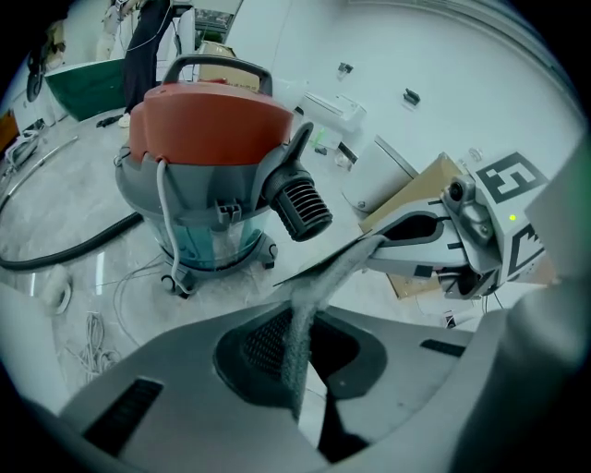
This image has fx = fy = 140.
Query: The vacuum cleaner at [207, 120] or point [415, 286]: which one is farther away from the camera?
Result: point [415, 286]
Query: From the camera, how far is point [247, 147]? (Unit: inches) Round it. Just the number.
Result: 5
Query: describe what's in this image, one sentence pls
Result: A fisheye view past a gripper holding a grey strip of fabric-like material, with a red and grey canister vacuum on the floor behind it and boxes, cables and a person in the background.
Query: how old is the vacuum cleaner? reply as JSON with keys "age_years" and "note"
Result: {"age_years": null, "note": "can't tell the vacuum's age from a photo"}
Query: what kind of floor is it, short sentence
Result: It's a pale, shiny floor with a marble-like look.
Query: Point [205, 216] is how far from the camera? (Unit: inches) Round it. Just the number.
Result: 6
